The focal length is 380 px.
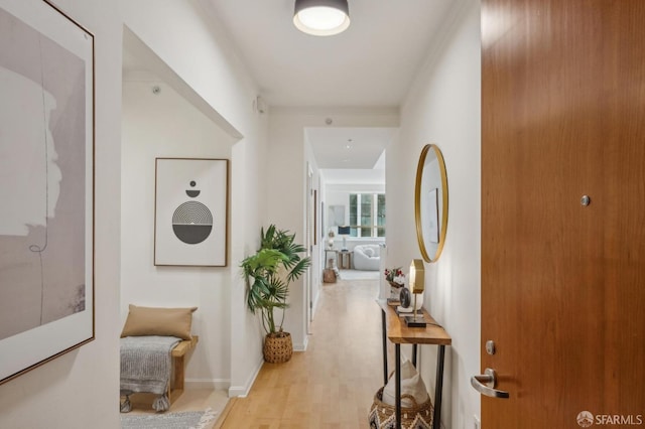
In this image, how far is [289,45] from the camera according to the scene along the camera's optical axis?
2.67 m

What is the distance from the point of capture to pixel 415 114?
3.25 metres

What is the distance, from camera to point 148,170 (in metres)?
3.17

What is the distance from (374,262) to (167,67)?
9.65 metres

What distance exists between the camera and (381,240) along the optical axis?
1171 cm

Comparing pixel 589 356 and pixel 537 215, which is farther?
pixel 537 215

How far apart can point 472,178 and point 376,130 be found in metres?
2.63

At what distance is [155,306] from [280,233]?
1.30m

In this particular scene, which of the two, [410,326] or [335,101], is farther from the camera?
[335,101]

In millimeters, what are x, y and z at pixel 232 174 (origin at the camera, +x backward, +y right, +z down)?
(-3039, -727, -321)

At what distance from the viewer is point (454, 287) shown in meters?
2.13

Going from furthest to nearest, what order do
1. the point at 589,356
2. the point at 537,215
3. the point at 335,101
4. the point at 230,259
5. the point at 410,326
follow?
the point at 335,101
the point at 230,259
the point at 410,326
the point at 537,215
the point at 589,356

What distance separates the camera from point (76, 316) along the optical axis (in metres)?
1.01

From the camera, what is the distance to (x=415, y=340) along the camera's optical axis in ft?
6.77

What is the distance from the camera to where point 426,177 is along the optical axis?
2807mm

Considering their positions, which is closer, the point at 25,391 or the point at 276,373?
the point at 25,391

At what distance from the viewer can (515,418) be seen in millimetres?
949

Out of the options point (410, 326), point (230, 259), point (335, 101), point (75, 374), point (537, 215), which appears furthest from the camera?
point (335, 101)

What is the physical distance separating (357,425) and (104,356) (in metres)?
1.99

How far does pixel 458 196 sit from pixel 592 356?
1.44 meters

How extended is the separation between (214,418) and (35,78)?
2.58 meters

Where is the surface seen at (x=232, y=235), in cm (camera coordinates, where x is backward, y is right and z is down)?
(-304, -73, 17)

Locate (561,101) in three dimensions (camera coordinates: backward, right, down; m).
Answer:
(-0.77, 0.49, -0.23)
